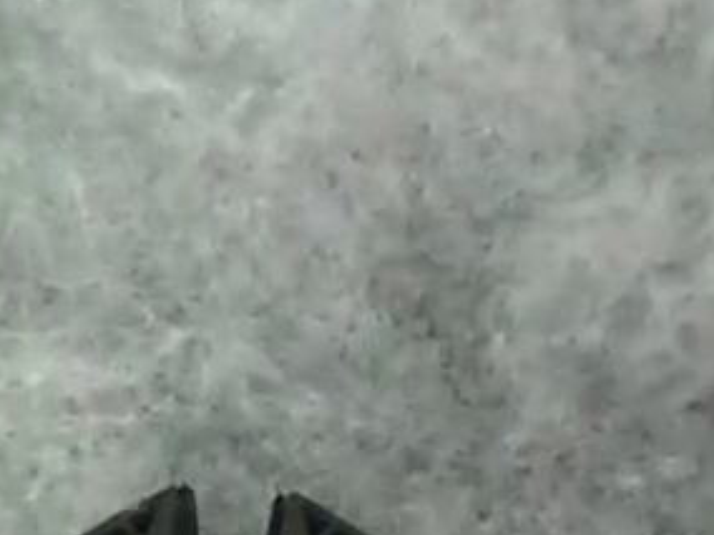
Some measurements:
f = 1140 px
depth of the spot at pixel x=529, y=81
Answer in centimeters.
14.1 centimeters
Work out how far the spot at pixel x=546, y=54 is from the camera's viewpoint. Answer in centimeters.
14.1 centimeters
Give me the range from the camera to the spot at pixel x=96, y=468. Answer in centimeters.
13.0 centimeters
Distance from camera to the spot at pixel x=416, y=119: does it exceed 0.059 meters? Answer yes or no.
Yes
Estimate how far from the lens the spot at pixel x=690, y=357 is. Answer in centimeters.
14.4 centimeters
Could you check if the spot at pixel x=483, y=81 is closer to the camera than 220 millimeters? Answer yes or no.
Yes
